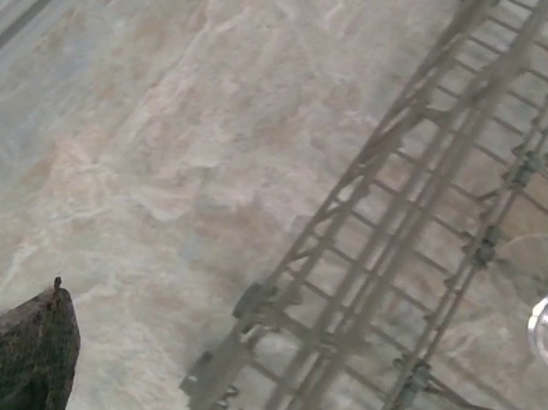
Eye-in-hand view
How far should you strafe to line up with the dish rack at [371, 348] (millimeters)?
26 to the right
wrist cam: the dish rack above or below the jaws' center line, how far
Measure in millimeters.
245 down
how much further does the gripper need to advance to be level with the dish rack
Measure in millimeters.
202
